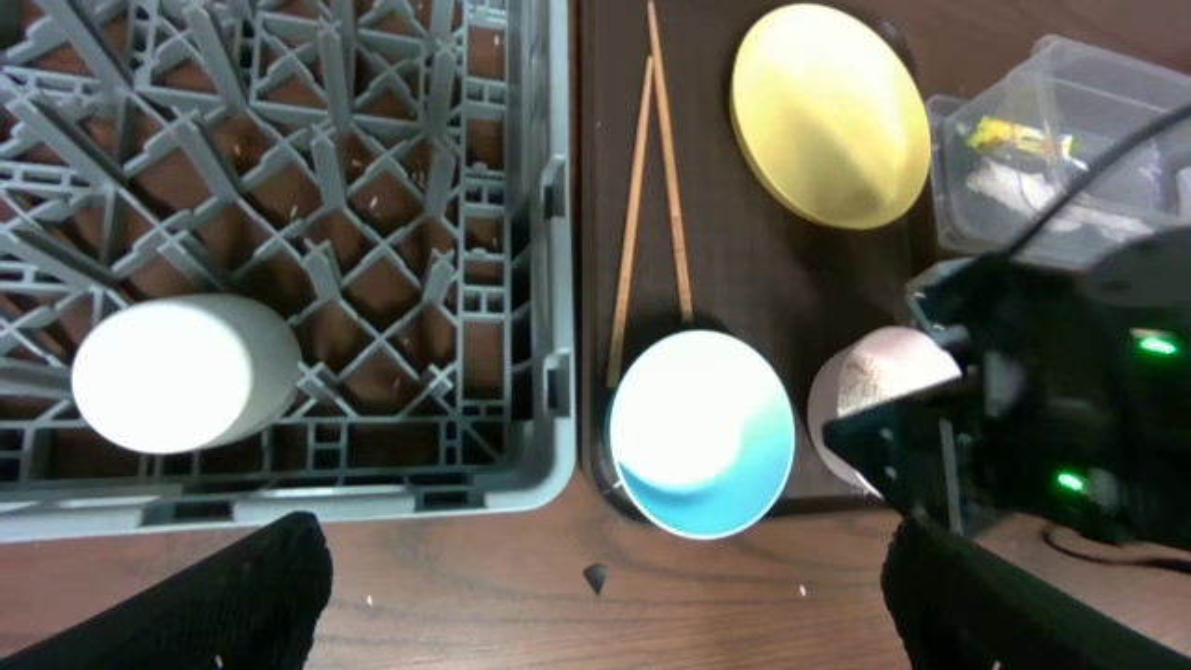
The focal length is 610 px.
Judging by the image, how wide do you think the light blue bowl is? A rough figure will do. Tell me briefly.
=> roughly 11cm
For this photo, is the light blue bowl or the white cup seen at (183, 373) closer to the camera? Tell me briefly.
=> The white cup is the nearer one.
